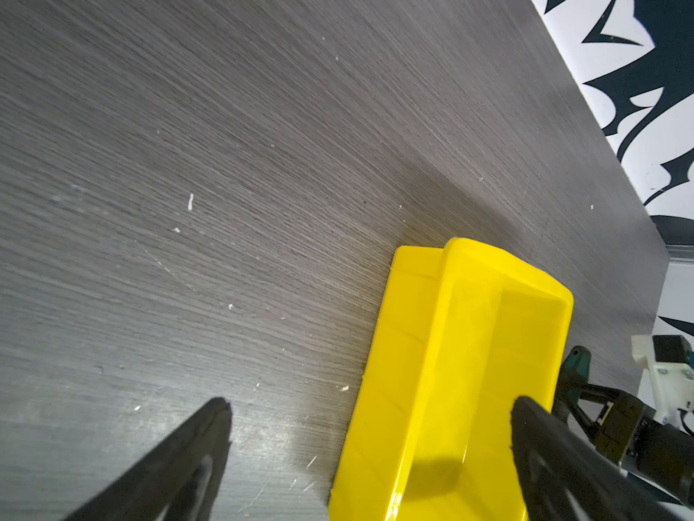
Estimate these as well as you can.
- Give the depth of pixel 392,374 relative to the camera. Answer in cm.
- approximately 21.1 cm
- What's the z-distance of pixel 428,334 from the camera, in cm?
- approximately 18.5 cm
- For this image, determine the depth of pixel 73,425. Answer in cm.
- approximately 16.5 cm
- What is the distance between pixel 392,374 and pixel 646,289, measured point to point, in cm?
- approximately 72.1 cm
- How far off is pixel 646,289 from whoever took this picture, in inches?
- approximately 23.5 in
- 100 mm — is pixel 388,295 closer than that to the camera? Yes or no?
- no
